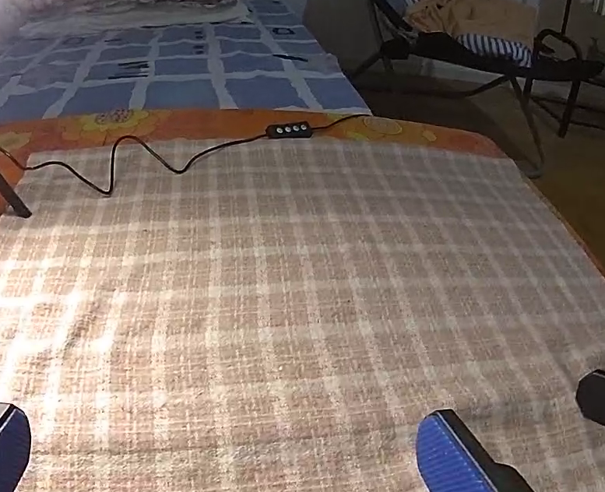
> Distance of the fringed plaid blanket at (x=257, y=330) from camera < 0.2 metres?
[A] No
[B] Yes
A
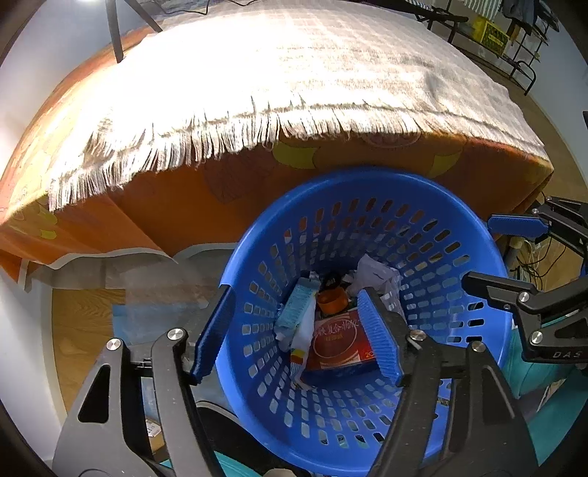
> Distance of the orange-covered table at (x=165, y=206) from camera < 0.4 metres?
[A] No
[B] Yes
B
